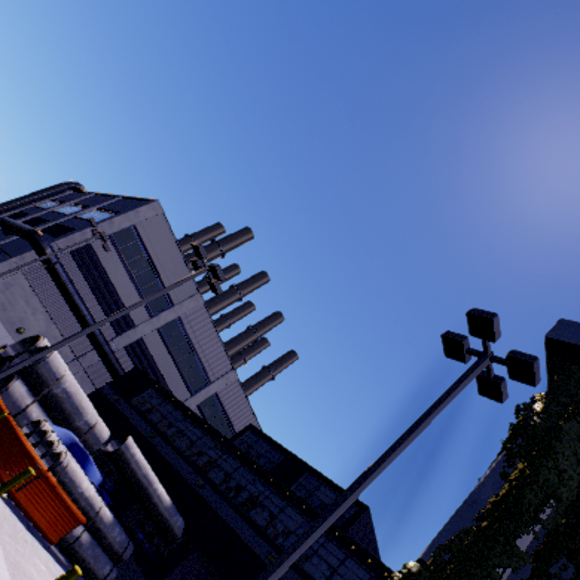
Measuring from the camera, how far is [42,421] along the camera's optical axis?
849 inches

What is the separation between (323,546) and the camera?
59.8 ft

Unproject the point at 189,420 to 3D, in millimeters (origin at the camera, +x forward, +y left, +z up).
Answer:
(28420, 5505, -7512)

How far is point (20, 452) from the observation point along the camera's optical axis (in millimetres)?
16801

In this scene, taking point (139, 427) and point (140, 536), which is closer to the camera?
point (140, 536)

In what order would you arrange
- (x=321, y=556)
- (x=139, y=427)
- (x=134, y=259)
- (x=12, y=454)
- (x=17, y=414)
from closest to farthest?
1. (x=12, y=454)
2. (x=321, y=556)
3. (x=17, y=414)
4. (x=139, y=427)
5. (x=134, y=259)

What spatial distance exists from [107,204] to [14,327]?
13611 mm

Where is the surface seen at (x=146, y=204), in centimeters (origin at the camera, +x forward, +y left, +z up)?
(3738, 1020, 628)

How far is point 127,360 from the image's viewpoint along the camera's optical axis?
38808mm

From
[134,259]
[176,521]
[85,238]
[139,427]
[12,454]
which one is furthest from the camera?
[134,259]

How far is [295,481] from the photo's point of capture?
25.5 meters

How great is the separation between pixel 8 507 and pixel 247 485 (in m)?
9.74

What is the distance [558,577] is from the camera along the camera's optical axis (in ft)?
19.8

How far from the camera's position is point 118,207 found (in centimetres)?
4075

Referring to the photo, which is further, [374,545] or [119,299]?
[119,299]

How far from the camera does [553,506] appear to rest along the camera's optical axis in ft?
21.5

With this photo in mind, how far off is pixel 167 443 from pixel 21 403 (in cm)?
743

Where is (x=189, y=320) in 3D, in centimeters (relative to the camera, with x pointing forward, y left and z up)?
(4116, 792, -257)

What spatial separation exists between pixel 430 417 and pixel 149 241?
106 feet

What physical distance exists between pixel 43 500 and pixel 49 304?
68.3 ft

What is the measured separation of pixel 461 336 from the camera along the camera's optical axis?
1088cm

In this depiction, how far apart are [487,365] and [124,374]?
30.4 metres

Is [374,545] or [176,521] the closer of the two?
[176,521]
